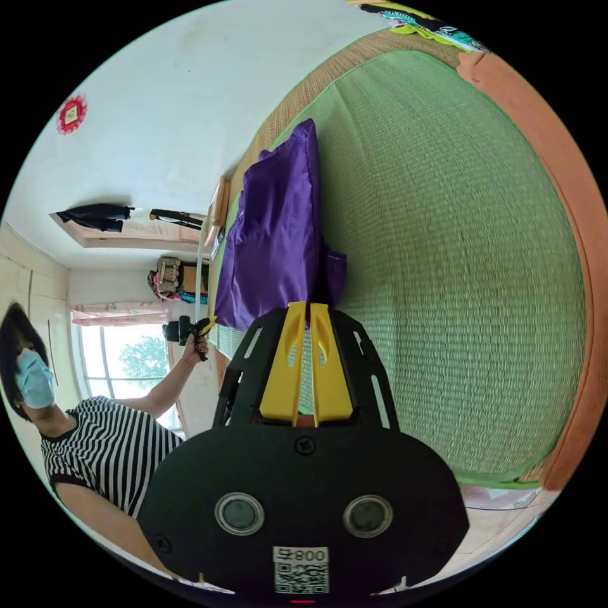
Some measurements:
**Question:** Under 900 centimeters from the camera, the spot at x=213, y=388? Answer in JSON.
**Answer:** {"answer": true}

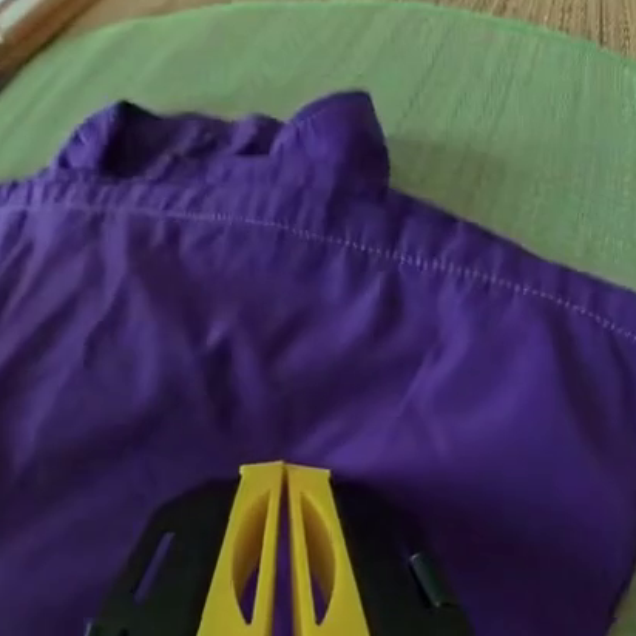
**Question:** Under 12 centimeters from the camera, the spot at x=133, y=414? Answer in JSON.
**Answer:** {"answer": false}

